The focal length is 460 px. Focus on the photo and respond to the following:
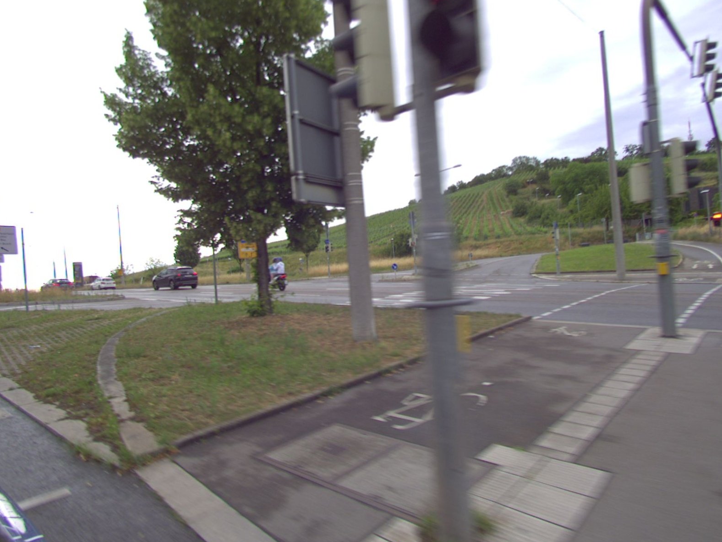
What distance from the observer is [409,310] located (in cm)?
1092

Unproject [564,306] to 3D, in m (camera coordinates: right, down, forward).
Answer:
(5.00, 0.83, 11.24)

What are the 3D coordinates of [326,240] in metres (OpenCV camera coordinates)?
(-3.01, -2.61, 39.68)

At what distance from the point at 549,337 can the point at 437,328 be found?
6.26ft

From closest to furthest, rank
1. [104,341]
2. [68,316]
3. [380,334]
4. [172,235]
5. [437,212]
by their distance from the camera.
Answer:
1. [437,212]
2. [380,334]
3. [104,341]
4. [172,235]
5. [68,316]

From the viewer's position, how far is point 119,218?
63705 mm

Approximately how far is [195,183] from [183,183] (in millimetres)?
675

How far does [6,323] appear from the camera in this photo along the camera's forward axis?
490 inches

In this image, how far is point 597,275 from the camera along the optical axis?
24.4 meters

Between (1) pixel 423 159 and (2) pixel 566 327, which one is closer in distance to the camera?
(1) pixel 423 159

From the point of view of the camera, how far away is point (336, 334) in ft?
26.9

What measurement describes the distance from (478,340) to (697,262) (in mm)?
24551

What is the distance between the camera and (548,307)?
36.1ft

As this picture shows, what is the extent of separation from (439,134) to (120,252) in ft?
229

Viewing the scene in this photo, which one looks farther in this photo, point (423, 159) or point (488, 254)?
point (488, 254)

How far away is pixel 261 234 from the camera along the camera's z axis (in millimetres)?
9536

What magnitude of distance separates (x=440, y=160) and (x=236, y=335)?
7098 millimetres

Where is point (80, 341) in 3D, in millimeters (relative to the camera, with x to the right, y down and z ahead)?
(-5630, 1376, 9164)

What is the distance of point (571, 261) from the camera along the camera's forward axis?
1325 inches

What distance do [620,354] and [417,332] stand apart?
3042 millimetres

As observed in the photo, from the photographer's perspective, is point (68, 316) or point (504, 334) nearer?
point (504, 334)

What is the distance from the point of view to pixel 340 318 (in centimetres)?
1016

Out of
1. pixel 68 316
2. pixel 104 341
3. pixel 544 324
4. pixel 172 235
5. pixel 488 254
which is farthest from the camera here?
pixel 488 254
